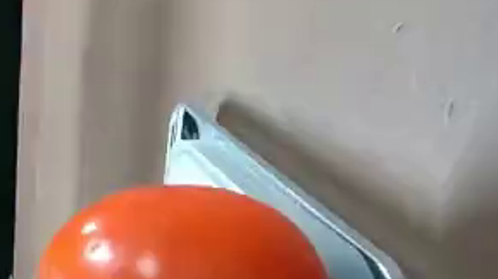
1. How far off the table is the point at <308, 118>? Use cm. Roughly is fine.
0
